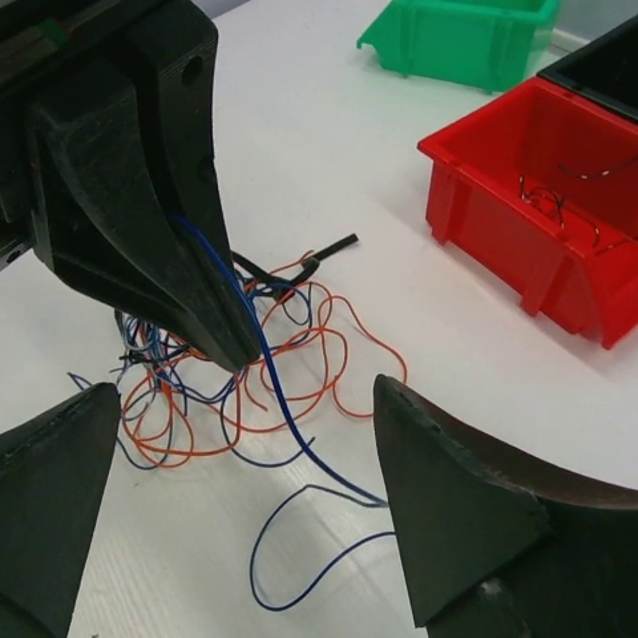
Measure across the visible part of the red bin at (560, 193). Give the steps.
True span ≈ 13.8 cm
Edge pixels: (516, 290), (602, 108)
Span in pixels = sqrt((602 - 516)^2 + (290 - 108)^2) = 201 px
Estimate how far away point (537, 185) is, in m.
0.434
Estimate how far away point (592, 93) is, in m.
0.373
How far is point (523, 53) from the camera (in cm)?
47.3
